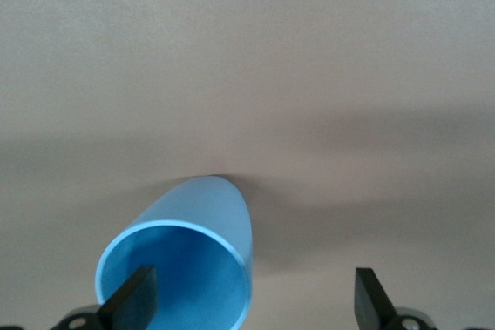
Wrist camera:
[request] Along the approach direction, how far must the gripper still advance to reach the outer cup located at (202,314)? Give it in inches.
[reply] 1.1 inches.
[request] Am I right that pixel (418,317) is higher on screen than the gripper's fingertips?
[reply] No.
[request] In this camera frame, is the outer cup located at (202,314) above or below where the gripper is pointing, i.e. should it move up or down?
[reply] Down.
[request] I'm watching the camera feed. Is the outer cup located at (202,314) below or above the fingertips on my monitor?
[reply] Below.
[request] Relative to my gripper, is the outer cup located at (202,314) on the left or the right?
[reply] Left.
